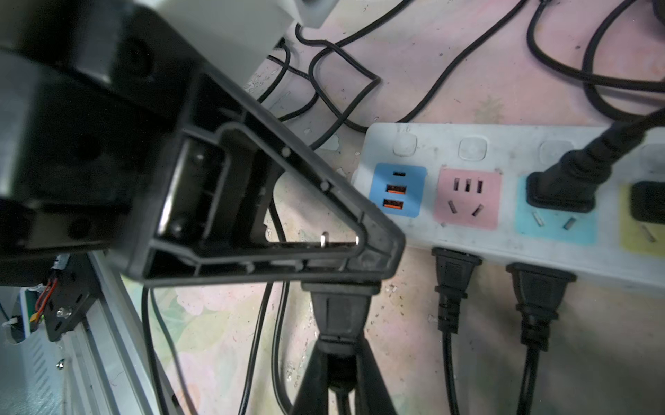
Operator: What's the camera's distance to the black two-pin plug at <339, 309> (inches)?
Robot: Roughly 3.1 inches.
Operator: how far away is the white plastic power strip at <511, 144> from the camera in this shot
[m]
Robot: 0.141 meters or so.
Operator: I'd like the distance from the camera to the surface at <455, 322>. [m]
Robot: 0.135 meters, roughly.
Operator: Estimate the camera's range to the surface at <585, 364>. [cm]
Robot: The surface at <585, 364> sits about 12.3 centimeters away.
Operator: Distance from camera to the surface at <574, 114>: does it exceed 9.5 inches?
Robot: nope
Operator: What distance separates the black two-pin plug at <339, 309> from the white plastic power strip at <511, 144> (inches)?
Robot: It comes to 5.5 inches.
